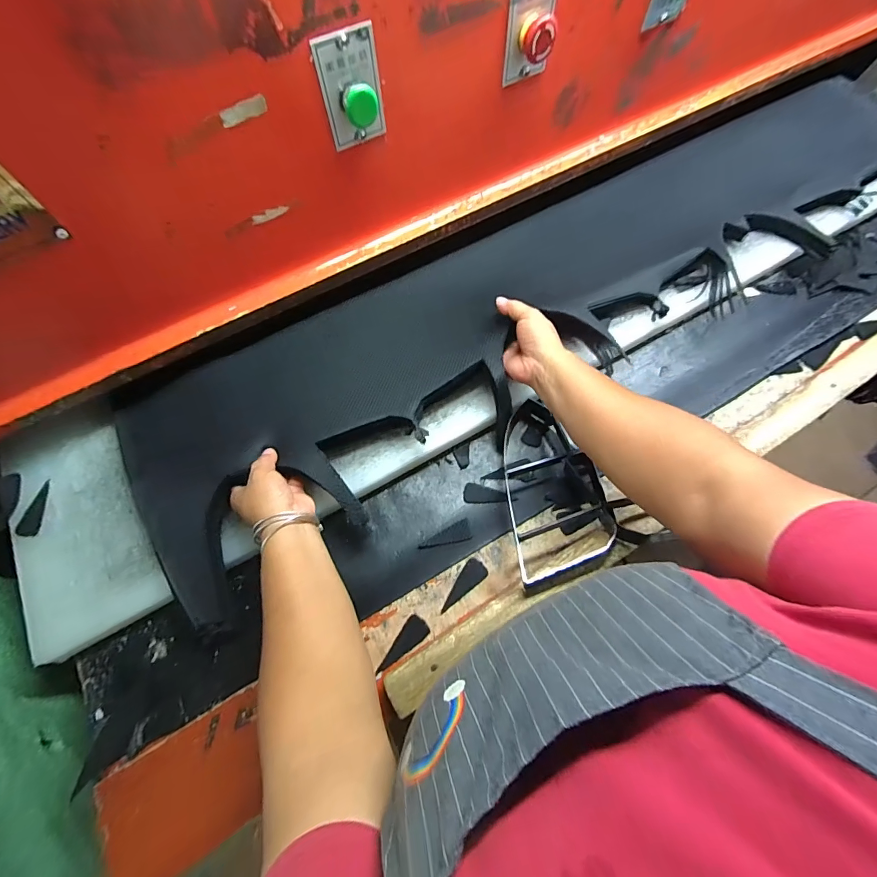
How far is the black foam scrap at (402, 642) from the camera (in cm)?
45.1
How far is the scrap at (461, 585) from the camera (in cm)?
47.5
